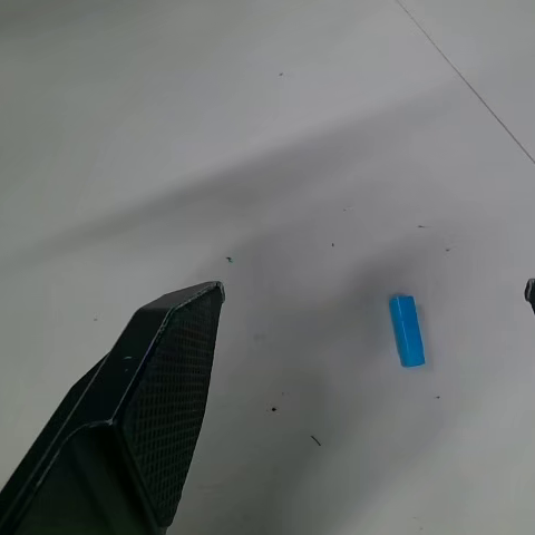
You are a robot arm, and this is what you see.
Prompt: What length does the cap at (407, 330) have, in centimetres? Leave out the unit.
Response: 3.2

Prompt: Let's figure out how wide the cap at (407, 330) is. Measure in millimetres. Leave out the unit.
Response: 12

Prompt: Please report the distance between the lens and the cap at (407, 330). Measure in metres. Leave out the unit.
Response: 0.189

